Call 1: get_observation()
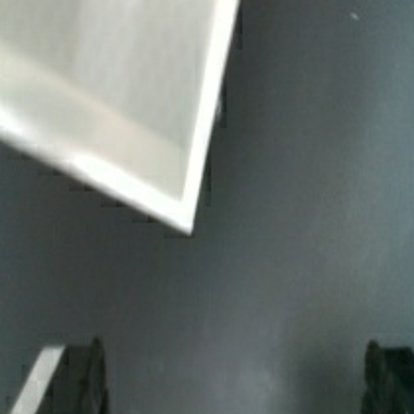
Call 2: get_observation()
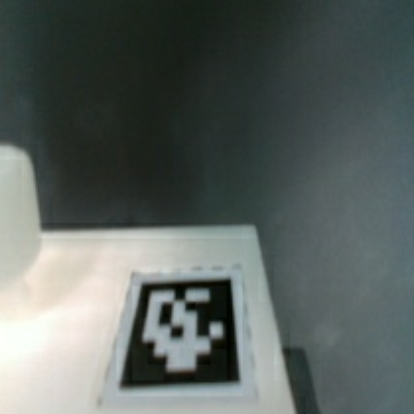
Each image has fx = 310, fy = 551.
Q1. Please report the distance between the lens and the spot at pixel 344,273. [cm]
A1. 15.3 cm.

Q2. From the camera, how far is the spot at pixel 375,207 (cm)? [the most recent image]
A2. 14.5 cm.

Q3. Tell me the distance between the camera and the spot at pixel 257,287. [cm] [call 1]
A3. 15.6 cm.

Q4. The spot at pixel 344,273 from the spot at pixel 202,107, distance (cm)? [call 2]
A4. 8.4 cm.

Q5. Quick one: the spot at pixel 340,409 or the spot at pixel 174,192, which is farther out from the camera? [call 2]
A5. The spot at pixel 340,409.

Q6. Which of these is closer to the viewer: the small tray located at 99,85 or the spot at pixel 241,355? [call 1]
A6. The small tray located at 99,85.

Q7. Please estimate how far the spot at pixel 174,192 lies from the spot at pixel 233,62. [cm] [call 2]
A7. 4.3 cm.

